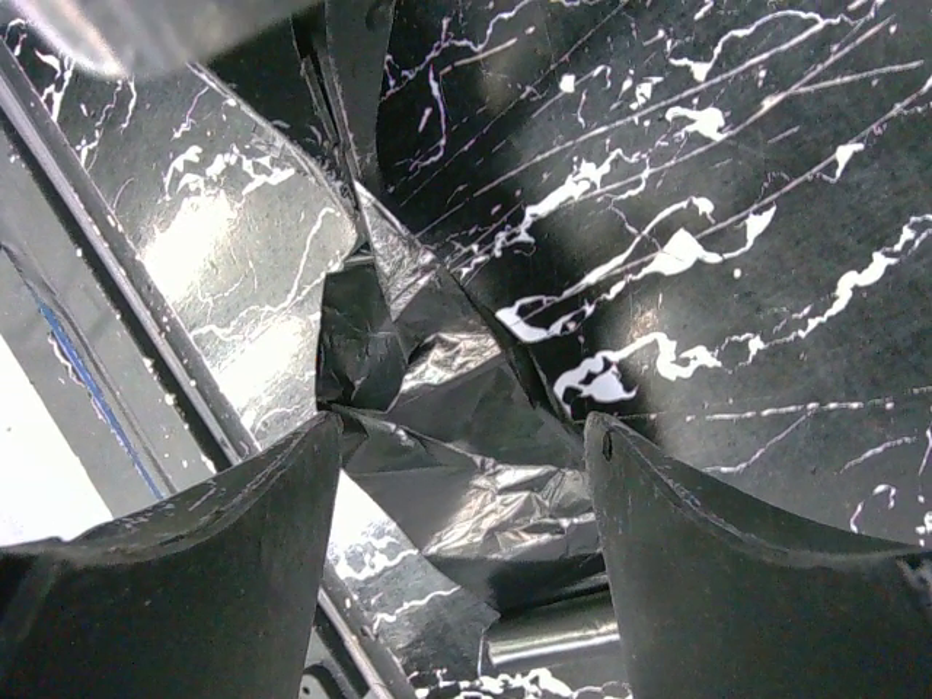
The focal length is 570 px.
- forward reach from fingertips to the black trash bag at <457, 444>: 4 cm.
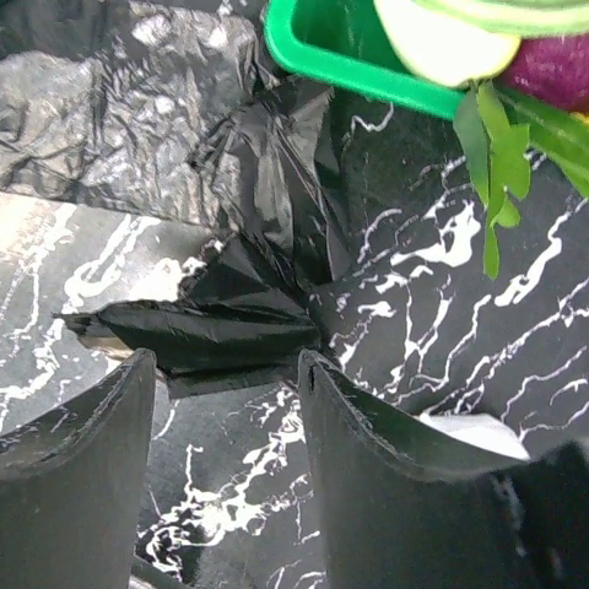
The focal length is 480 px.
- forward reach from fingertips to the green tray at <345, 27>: 20 cm.
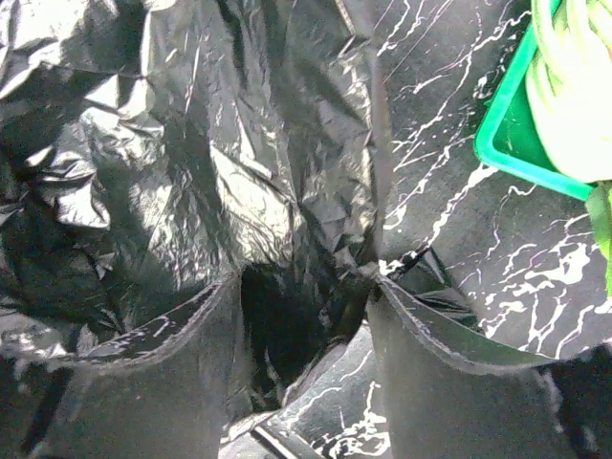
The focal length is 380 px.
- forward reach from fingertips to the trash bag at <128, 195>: 3 cm.
